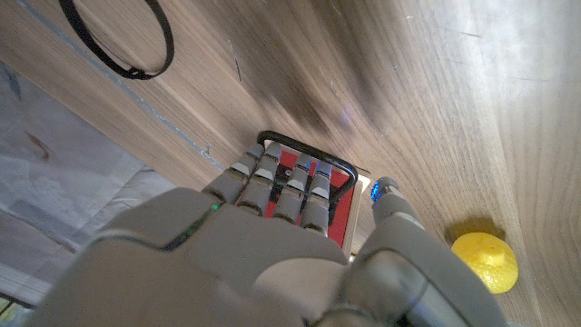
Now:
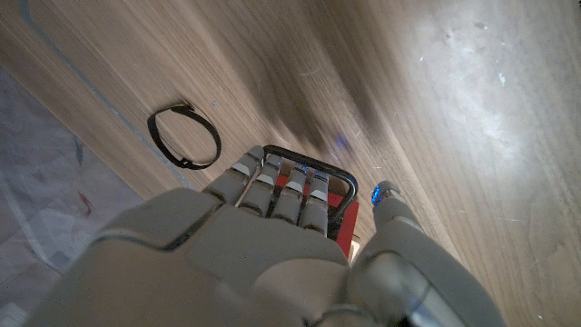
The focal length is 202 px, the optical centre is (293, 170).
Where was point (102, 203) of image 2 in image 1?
[61, 146]
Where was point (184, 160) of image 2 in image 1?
[134, 70]
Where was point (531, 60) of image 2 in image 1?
out of view
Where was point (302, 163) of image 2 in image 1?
moved
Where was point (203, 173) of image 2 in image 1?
[163, 87]
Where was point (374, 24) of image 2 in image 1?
out of view
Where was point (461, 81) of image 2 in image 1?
out of view
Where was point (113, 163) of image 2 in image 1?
[61, 96]
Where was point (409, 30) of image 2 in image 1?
out of view
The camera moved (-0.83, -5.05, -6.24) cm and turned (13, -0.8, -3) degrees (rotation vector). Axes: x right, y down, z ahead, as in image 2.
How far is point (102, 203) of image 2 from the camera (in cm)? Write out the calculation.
In image 1: (61, 146)
Lens distortion: small
With the camera's turn undone = (61, 146) rotated by (-13, 0.8, 3) degrees = (70, 180)
Parallax in x = 70 − 102 = -32 px
Pixels from centre = 70 − 293 = -223 px
Depth = (focal length × move right − pixels from centre × move ahead) ÷ parallax = (202 × (-0.83) − (-223) × (-6.24)) ÷ (-32) = (-167.66 − 1391.52) ÷ (-32) = -1559.18 ÷ (-32) = 48.7 cm
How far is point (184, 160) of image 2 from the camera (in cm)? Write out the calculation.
In image 1: (134, 70)
Lens distortion: small, but non-square pixels can throw off triangulation
Depth ≈ 33.9 cm
